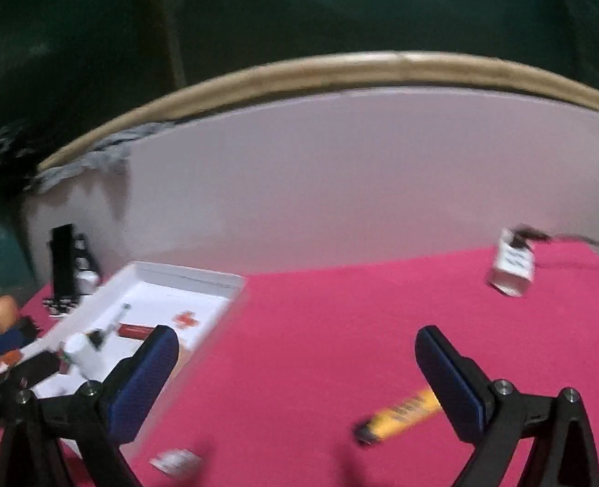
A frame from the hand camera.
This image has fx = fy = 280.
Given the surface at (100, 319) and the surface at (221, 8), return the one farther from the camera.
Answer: The surface at (221, 8)
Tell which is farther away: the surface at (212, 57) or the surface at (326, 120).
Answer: The surface at (212, 57)
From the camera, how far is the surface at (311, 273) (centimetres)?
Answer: 42.0 cm
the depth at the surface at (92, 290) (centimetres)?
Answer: 42.8 cm
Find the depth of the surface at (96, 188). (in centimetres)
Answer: 40.3 cm
